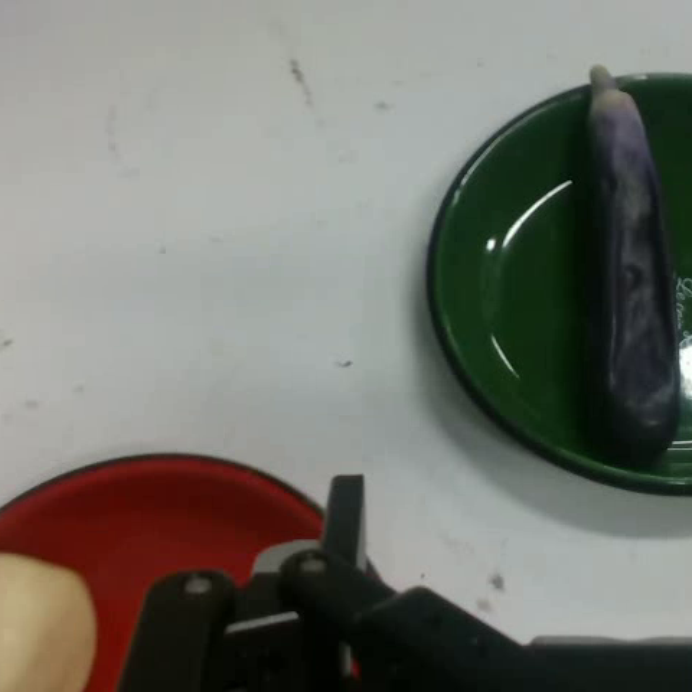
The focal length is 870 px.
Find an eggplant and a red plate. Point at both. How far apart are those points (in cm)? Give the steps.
Eggplant: at (633, 313), depth ≈ 39.6 cm
Red plate: at (134, 519), depth ≈ 41.1 cm
Gap in the image plane ≈ 25.0 cm
Depth gap = 41.1 − 39.6 = 1.5 cm
Distance = √(gap in the image plane² + depth gap²) = √(25.0² + 1.5²) = 25.0 cm
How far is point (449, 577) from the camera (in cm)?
39.5
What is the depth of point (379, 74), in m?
0.529
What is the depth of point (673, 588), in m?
0.381
